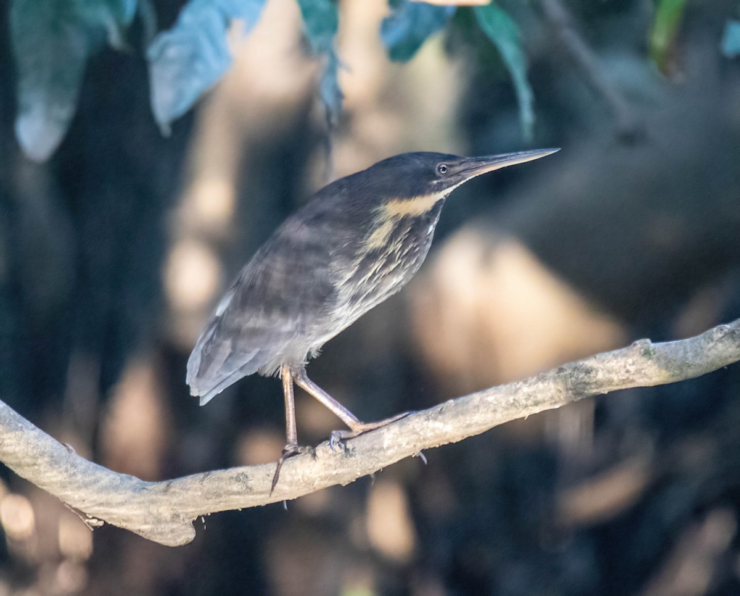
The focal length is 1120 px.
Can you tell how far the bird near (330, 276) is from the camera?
roughly 91.3 cm
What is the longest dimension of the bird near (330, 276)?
roughly 35.0 cm
